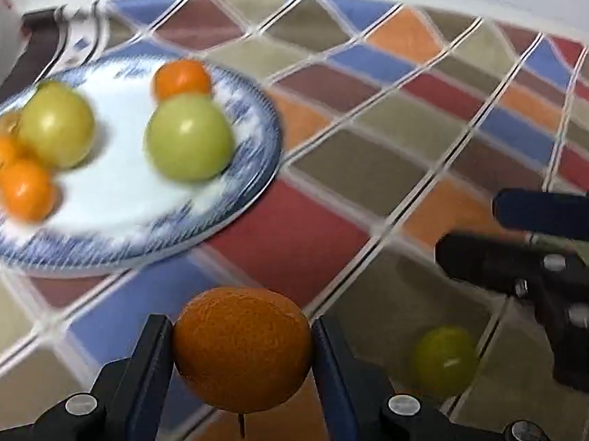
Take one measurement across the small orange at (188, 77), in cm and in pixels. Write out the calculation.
Real span ≈ 3.7 cm
Edges: (152, 83), (208, 74)
Span in the image = √((208 - 152)² + (83 - 74)²) = 57 px
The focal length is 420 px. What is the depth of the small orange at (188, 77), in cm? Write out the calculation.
Depth = focal length × real span / span in the image = 420 × 3.7 / 57 = 27.3 cm
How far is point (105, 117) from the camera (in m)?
0.272
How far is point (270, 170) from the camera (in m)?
0.220
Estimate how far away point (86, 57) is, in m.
0.347
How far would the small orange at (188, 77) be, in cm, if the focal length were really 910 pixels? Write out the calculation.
Depth = focal length × real span / span in the image = 910 × 3.7 / 57 = 59.1 cm
